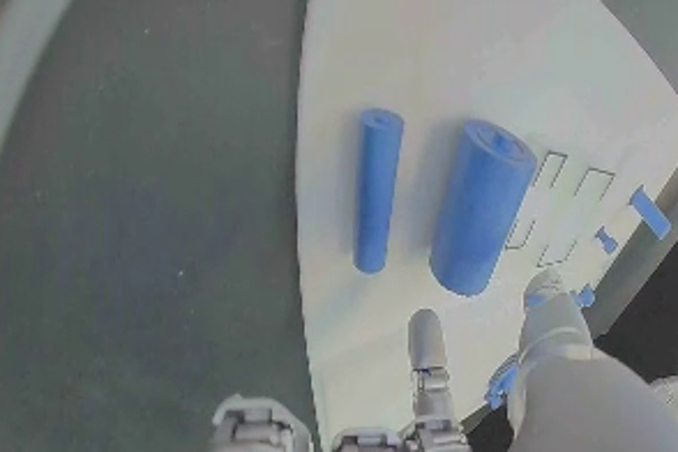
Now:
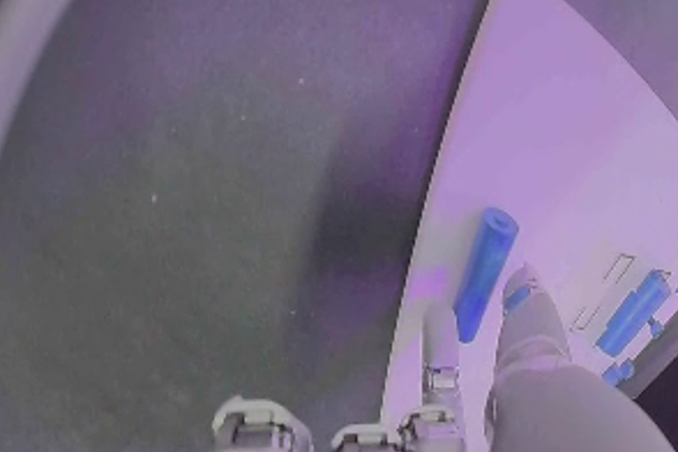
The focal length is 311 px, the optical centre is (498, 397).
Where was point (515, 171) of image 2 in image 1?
[398, 67]
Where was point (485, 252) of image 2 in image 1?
[371, 162]
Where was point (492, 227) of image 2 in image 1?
[372, 128]
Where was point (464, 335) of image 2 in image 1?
[372, 266]
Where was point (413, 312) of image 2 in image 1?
[314, 249]
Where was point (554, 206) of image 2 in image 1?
[457, 103]
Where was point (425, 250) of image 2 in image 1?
[309, 174]
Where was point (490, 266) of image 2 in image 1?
[379, 174]
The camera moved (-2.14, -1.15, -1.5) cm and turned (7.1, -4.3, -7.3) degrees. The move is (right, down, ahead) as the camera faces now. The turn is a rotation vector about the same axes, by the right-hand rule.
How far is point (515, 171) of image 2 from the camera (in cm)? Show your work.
Match in image 1: (398, 67)
Lens distortion: too large to triangulate
Estimated depth ~ 10.1 cm
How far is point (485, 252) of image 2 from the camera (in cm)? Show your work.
Match in image 1: (371, 162)
Lens distortion: too large to triangulate
Estimated depth ~ 10.6 cm
